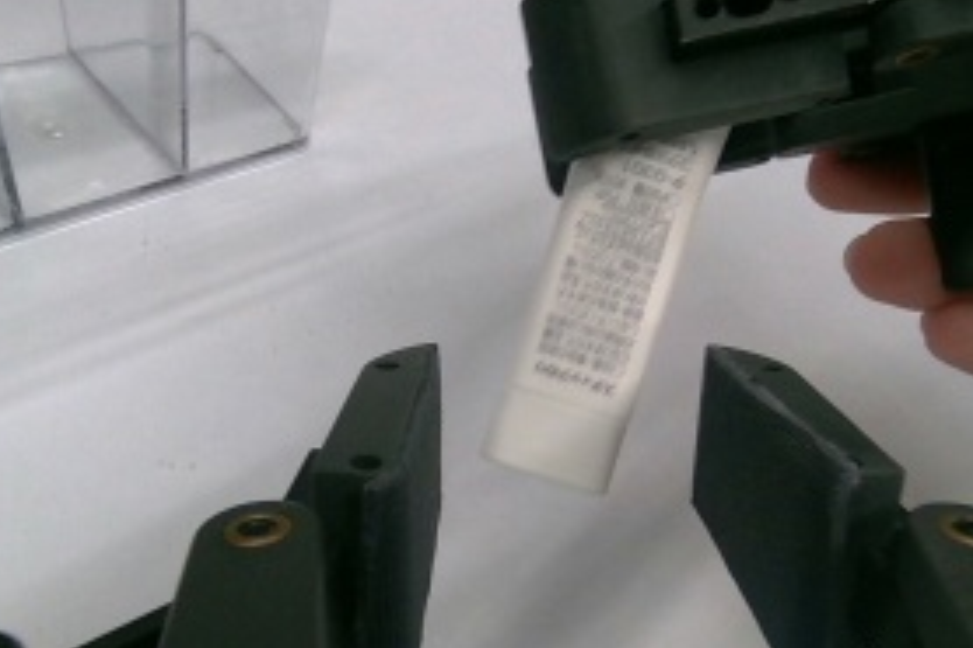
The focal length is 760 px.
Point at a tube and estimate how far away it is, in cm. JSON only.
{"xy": [603, 306], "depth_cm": 10.8}
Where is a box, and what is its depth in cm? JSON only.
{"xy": [40, 124], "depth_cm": 15.8}
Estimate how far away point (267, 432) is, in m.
0.166
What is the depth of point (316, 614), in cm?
6.0
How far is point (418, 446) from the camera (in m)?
0.087
